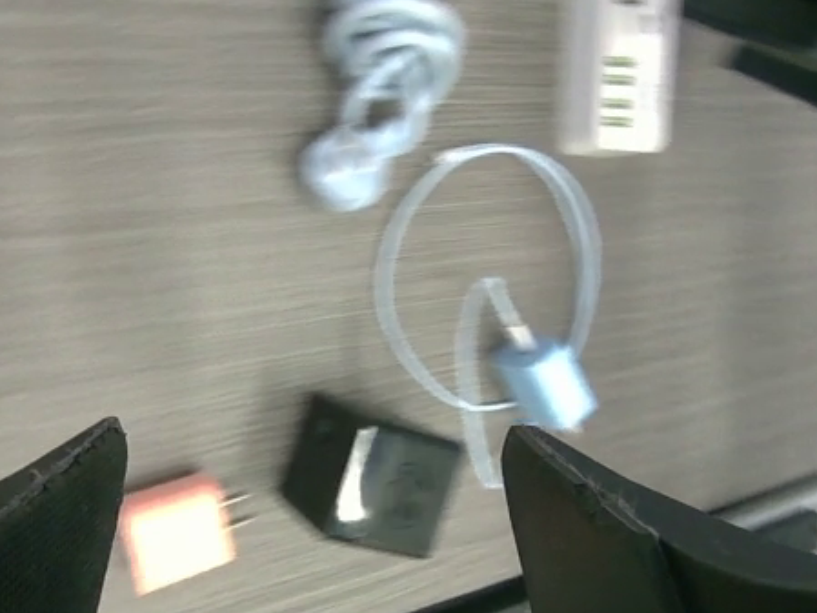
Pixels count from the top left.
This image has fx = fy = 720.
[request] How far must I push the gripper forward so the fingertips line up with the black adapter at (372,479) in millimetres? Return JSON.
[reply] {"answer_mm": 76}
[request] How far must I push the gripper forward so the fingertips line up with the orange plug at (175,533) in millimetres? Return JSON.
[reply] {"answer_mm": 57}
